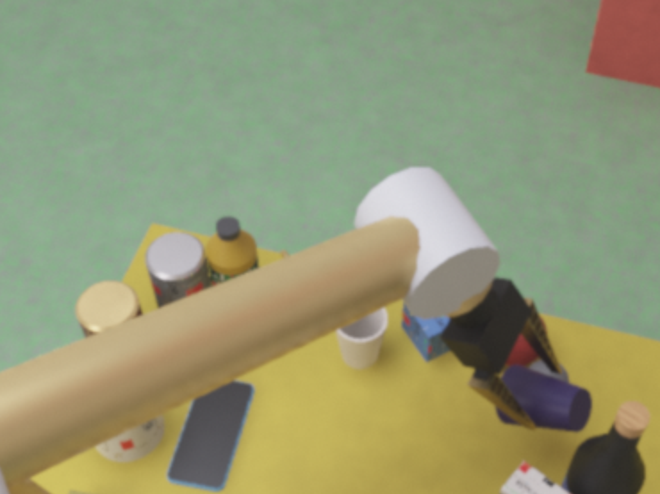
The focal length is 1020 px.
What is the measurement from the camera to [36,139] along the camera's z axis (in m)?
2.543

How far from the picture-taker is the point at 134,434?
1.189m

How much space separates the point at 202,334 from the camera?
0.777 meters

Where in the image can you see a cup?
(363,348)

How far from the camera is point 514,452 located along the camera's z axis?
1234mm

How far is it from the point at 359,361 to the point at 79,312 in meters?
0.344

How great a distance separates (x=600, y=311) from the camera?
2212mm

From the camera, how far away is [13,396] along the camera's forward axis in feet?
2.283

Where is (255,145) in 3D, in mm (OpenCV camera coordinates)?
(-180, -249, 2525)

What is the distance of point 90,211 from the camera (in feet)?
7.892

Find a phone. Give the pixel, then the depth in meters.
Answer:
(211, 437), 1.247 meters

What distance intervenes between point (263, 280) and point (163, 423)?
0.486m

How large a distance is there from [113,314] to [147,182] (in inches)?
49.35

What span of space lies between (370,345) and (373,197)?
1.125ft

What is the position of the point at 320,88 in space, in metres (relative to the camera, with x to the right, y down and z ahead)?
(-0.024, -0.409, 2.643)

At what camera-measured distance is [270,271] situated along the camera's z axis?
0.839m
